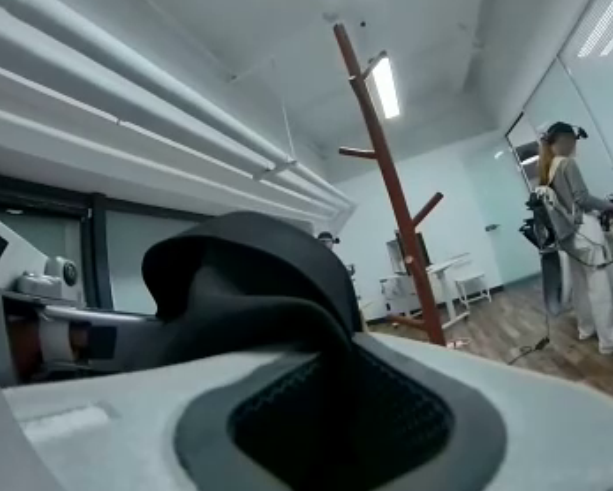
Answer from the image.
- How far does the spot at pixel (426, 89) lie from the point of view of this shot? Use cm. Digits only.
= 368.7
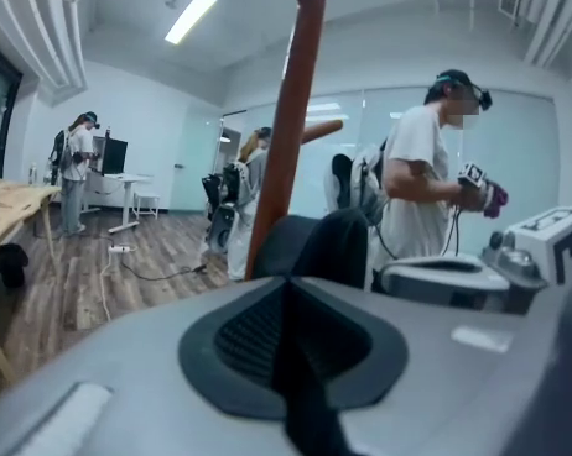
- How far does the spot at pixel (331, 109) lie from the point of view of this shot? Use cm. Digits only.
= 226.1
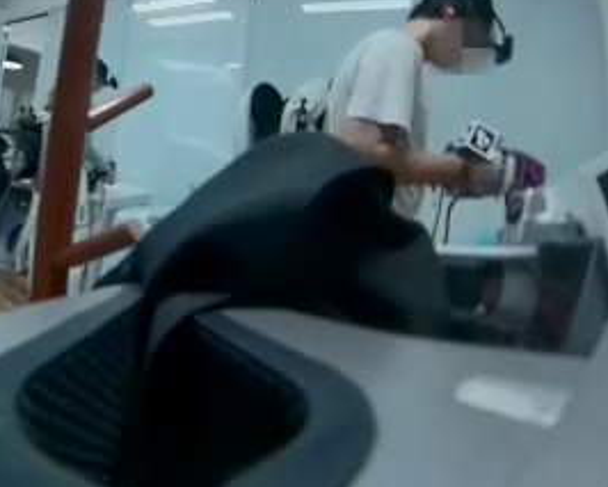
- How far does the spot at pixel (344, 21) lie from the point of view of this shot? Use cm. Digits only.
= 211.1
